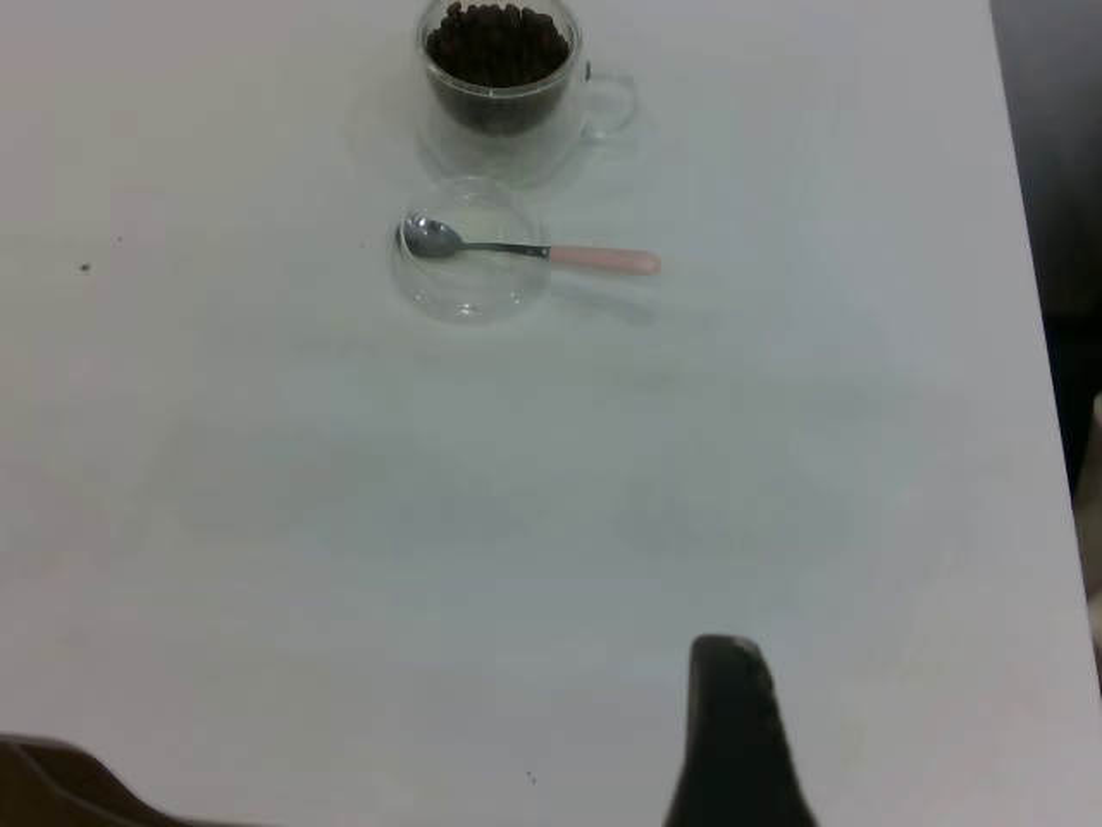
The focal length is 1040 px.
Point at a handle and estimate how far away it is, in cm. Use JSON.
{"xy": [637, 262], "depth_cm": 58.2}
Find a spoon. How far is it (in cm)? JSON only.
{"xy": [431, 240], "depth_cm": 58.6}
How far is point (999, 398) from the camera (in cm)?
55.7
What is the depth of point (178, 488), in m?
0.512
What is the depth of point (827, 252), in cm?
60.0
